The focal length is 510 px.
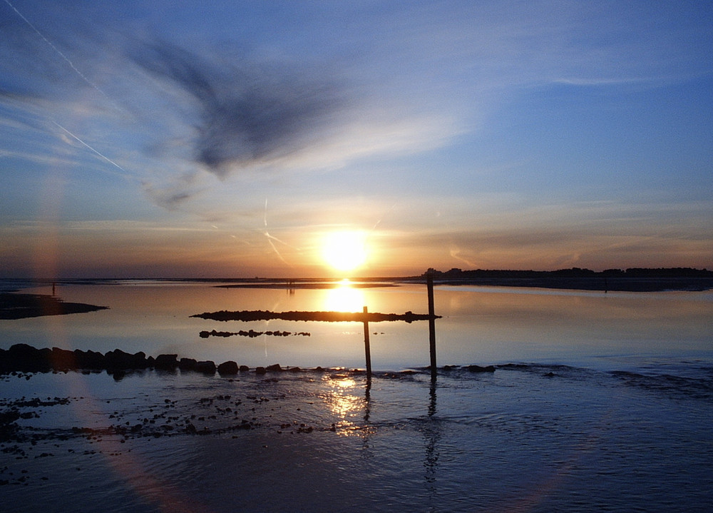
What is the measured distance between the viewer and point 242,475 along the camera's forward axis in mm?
12180

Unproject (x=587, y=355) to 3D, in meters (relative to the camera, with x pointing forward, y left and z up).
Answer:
(29.56, -13.30, -5.71)

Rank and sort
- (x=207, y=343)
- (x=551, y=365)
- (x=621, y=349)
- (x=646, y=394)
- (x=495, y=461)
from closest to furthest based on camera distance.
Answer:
(x=495, y=461), (x=646, y=394), (x=551, y=365), (x=621, y=349), (x=207, y=343)

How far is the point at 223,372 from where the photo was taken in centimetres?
2609

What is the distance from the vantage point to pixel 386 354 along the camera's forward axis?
32.4 m

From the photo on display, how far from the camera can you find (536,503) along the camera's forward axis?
10469 millimetres

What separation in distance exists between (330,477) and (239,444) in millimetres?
3514

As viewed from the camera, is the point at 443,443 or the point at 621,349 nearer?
the point at 443,443

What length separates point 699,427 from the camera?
1530 cm

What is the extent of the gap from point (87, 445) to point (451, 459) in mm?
9901

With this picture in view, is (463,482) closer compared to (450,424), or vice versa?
(463,482)

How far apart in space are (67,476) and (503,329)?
37.3 metres

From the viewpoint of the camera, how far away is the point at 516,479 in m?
11.8

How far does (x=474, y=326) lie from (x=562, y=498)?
120 feet

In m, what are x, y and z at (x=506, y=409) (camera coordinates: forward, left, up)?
(17.83, -5.22, -5.33)

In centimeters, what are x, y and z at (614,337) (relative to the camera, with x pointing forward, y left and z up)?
(3691, -1855, -580)

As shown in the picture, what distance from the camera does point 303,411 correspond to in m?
18.2

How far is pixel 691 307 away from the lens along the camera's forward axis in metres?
60.6

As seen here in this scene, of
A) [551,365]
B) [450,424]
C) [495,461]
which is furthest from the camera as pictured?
[551,365]

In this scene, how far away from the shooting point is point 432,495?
1099 centimetres

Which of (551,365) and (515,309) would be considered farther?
(515,309)

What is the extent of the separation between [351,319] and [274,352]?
971 inches

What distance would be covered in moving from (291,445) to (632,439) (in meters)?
9.55
